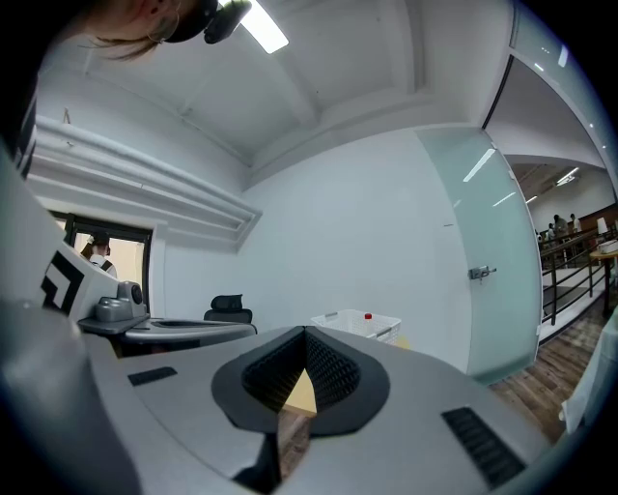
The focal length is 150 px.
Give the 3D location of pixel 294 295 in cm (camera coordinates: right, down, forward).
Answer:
(-13.2, 42.5, 141.8)

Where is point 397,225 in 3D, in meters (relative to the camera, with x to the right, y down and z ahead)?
(0.735, -0.219, 1.075)

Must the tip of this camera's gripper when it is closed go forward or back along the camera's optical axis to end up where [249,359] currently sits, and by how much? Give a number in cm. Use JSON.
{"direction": "back", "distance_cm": 4.7}

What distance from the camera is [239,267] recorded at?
178.3 centimetres

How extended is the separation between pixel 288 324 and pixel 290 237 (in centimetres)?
90.2

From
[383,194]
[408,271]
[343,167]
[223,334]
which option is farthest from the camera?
[343,167]

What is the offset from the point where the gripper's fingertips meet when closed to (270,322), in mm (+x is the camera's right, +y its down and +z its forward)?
(-397, 722, 1404)

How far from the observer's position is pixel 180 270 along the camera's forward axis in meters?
1.226

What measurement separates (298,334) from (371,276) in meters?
1.173

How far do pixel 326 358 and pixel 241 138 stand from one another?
8.504ft

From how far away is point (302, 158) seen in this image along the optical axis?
5.570ft

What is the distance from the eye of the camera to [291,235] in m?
1.496

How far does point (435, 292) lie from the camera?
90.1 centimetres

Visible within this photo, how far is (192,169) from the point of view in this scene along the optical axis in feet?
4.358

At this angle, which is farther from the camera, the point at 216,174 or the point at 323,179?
the point at 216,174

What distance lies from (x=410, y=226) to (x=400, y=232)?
0.102 meters

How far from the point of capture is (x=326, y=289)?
128.3cm

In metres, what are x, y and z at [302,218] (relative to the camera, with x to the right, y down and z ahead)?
(-0.047, -0.349, 1.454)

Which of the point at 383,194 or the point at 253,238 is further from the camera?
the point at 253,238

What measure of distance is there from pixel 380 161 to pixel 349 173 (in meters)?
0.324

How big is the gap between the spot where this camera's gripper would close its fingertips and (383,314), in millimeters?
1222

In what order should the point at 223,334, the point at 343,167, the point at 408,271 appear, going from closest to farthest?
1. the point at 223,334
2. the point at 408,271
3. the point at 343,167

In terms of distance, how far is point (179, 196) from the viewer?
3.732 feet

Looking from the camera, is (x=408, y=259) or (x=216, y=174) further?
(x=216, y=174)

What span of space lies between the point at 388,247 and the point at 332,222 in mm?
534

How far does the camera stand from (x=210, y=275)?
59.73 inches

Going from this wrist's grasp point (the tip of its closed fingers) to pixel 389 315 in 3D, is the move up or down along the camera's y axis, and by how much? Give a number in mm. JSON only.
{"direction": "down", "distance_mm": 453}
